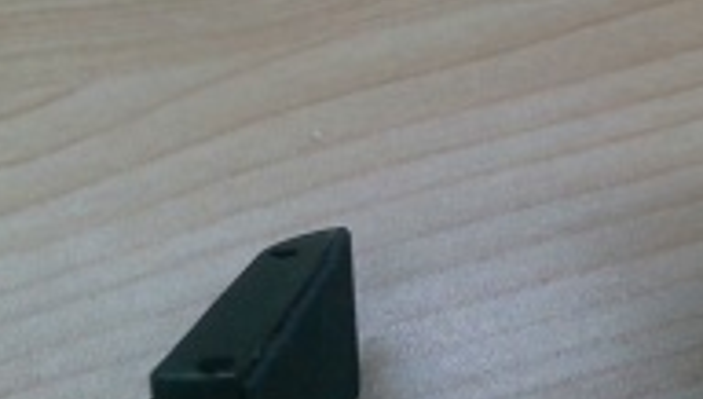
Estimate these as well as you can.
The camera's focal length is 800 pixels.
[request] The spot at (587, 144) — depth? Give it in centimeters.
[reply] The depth of the spot at (587, 144) is 12.5 centimetres.
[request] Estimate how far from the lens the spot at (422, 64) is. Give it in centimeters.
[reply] The camera sees the spot at (422, 64) at a depth of 13.9 centimetres.
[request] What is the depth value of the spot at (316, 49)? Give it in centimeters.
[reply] Along the camera's viewing axis, the spot at (316, 49) is 14.3 centimetres out.
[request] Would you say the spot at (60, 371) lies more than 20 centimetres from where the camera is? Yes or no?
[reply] No.
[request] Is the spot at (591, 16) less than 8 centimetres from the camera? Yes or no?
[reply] No.
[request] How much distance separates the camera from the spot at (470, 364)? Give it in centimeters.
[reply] From the viewpoint of this photo, the spot at (470, 364) is 10.8 centimetres away.
